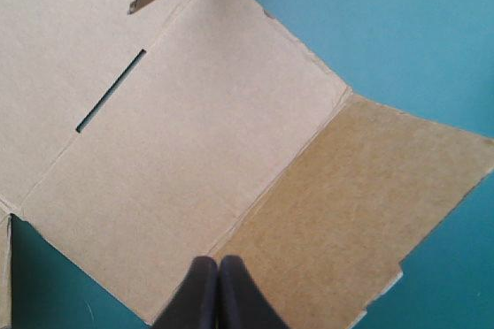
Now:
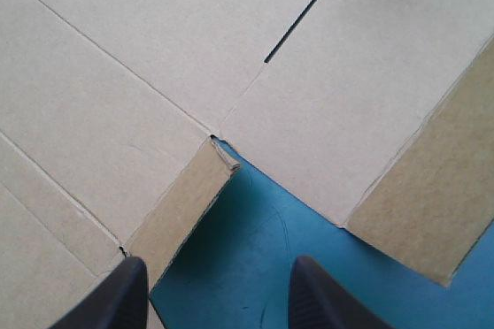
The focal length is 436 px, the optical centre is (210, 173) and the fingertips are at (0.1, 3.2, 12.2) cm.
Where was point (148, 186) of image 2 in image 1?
out of view
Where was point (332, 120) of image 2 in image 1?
[149, 204]
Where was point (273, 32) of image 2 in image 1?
[87, 93]
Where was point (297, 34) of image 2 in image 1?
[115, 100]
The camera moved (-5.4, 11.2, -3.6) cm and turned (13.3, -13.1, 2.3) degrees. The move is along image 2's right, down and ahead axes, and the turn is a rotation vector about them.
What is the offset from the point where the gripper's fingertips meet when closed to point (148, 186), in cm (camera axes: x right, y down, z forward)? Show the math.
In image 1: out of view, so can't triangulate
Depth by eye: about 30.1 cm
Right of the camera = (x - centre x) * depth / focal length = (148 - 210) * 30.1 / 436 = -4.3 cm
Down from the camera = (y - centre y) * depth / focal length = (186 - 173) * 30.1 / 436 = 0.9 cm
Offset = (right, down, depth) - fingertips = (-4.3, 0.9, 30.1) - (0.1, 3.2, 12.2) = (-4.4, -2.3, 17.9) cm
Between the fingers? no
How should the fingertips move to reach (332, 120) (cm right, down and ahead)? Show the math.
In image 1: (149, 204)
Lens distortion: small
Corrected for the turn = (149, 204) rotated by (-13.3, 13.1, -2.3) degrees = (253, 310)
Disparity in y = 310 - 120 = 190 px
Pixels from centre = 310 - 173 = 137 px
Depth = (focal length * move down - pixels from centre * move ahead) / disparity = (436 * 11.2 - 137 * (-3.6)) / 190 = (4883.2 - (-493.2)) / 190 = 5376.4 / 190 = 28.3 cm
Right of the camera = (x - centre x) * depth / focal length = (332 - 210) * 28.3 / 436 = 7.9 cm
Down from the camera = (y - centre y) * depth / focal length = (120 - 173) * 28.3 / 436 = -3.4 cm
Offset = (right, down, depth) - fingertips = (7.9, -3.4, 28.3) - (0.1, 3.2, 12.2) = (7.8, -6.6, 16.1) cm
Between the fingers? no
